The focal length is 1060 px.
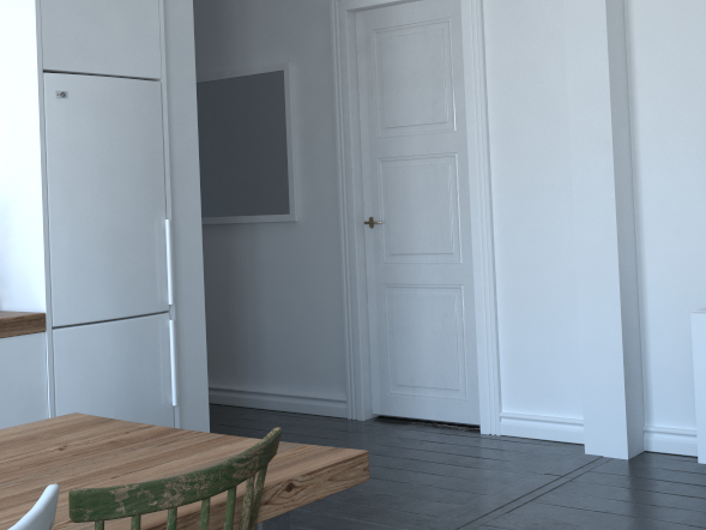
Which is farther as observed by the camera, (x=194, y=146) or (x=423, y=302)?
(x=423, y=302)

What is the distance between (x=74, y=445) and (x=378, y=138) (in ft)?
12.2

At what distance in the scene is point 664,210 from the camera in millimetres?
4872

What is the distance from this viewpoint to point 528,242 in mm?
5365

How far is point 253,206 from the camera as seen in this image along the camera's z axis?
6591mm

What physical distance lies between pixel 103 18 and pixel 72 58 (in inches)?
9.2

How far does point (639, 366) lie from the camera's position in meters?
4.99

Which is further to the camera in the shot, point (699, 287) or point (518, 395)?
point (518, 395)

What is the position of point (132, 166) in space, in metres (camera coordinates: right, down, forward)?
(-0.91, -0.41, 4.44)

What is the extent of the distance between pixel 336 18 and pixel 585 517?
324 cm

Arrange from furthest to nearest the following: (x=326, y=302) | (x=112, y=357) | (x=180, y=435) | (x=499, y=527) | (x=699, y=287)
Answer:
(x=326, y=302) → (x=699, y=287) → (x=112, y=357) → (x=499, y=527) → (x=180, y=435)

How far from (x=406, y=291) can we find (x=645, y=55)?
192 centimetres

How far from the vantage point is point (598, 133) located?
4.84 m

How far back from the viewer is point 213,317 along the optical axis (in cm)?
692

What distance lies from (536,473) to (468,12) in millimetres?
2370

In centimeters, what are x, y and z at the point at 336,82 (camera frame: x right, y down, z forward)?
(-10, -106, 608)

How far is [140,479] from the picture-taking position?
2.20 meters

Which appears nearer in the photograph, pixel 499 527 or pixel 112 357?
pixel 499 527

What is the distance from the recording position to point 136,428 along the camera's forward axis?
270cm

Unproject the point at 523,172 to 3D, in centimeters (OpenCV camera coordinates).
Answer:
(87, -48, 535)

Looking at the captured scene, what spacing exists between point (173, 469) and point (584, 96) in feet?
10.6

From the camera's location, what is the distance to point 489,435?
18.2 ft

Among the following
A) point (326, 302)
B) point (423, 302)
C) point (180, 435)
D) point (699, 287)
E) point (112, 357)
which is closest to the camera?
point (180, 435)
